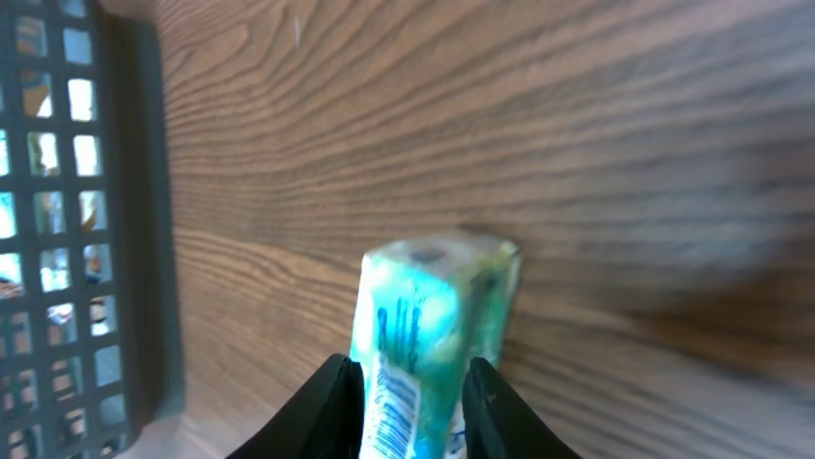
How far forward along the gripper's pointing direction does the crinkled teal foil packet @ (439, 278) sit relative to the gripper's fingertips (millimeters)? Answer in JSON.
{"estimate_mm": 12}

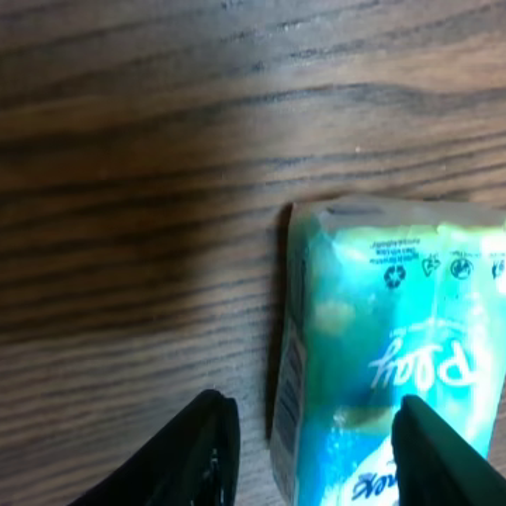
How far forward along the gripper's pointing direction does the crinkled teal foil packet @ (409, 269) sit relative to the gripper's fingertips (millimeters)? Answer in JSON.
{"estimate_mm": 9}

